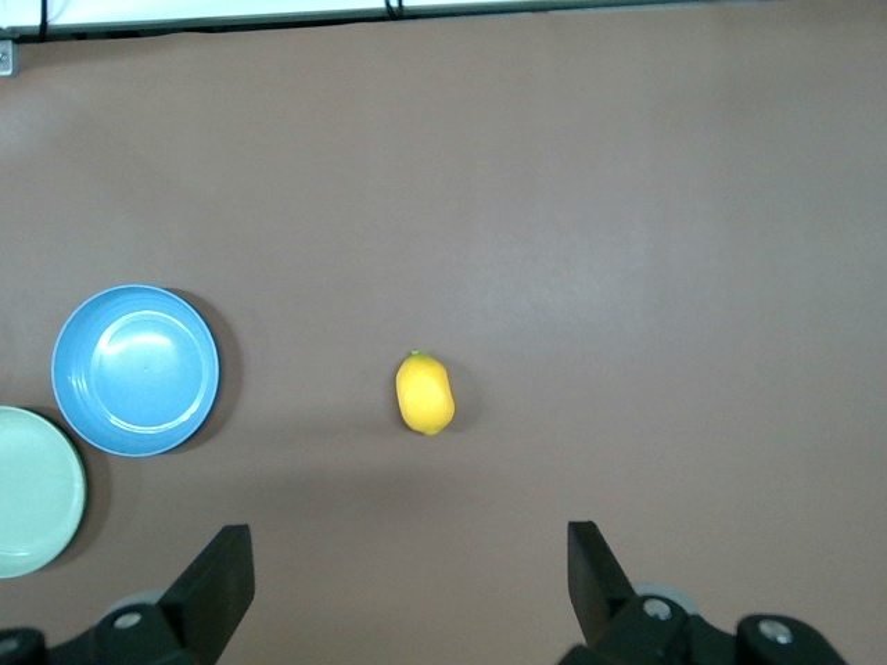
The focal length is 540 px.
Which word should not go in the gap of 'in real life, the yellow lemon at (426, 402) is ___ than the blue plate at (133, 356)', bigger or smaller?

Bigger

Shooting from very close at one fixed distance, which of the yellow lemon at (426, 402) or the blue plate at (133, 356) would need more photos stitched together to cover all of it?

The blue plate

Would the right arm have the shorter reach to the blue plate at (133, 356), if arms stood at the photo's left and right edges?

No

